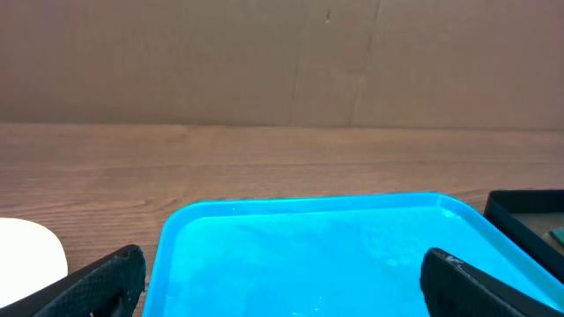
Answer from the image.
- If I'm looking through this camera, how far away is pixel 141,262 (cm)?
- 9.4 centimeters
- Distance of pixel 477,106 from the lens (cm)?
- 69.9 centimeters
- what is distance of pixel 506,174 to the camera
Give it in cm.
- 53.3 centimeters
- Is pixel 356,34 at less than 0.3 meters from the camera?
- Nope
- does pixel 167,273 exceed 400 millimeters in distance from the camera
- Nope
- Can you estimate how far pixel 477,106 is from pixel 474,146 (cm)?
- 12.9 centimeters
